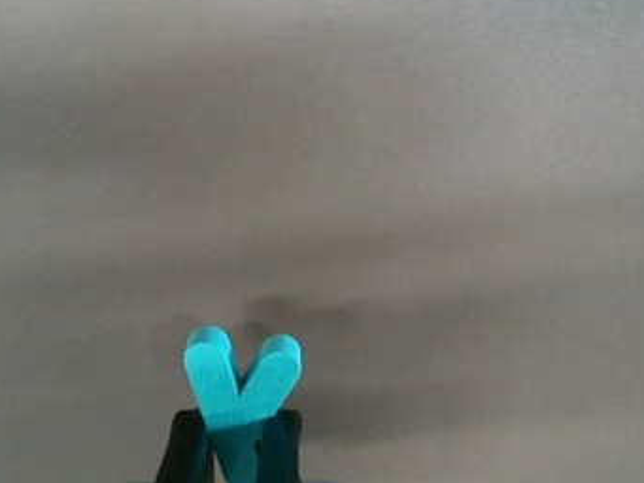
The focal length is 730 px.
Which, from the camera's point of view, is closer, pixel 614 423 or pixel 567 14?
pixel 567 14

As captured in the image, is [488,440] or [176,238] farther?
[488,440]

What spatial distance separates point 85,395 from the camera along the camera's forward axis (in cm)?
17.4

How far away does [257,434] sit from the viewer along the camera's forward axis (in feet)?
0.51

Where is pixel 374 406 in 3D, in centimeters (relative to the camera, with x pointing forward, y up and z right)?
(17.8, -3.9, 1.2)

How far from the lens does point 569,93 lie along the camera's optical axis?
154 millimetres

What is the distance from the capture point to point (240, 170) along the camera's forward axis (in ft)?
0.52

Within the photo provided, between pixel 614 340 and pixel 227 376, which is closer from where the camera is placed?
pixel 227 376

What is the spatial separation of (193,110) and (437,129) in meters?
0.05

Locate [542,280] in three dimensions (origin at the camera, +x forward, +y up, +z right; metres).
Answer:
(0.168, -0.008, 0.049)

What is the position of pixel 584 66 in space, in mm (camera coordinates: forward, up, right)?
(152, 36, 55)

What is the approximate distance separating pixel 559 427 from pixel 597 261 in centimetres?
4.3

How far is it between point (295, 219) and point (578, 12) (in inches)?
2.88

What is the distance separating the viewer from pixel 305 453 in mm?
182

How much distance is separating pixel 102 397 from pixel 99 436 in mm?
11

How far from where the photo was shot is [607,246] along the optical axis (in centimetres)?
16.6

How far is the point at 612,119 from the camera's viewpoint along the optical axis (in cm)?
15.6

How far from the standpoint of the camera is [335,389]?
0.578 ft

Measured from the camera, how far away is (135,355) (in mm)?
171

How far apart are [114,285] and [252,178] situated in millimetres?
41
